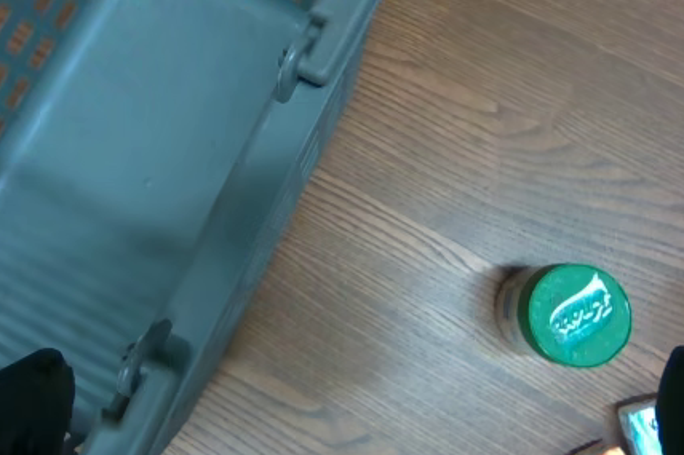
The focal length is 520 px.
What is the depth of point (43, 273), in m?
0.409
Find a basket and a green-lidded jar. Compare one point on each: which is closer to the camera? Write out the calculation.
Basket: pixel (99, 56), depth ≈ 44.2 cm
Green-lidded jar: pixel (561, 300), depth ≈ 32.6 cm
Comparison: 32.6 < 44.2
Closer to the camera: green-lidded jar
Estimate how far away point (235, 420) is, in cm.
39.9
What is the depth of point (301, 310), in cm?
41.3
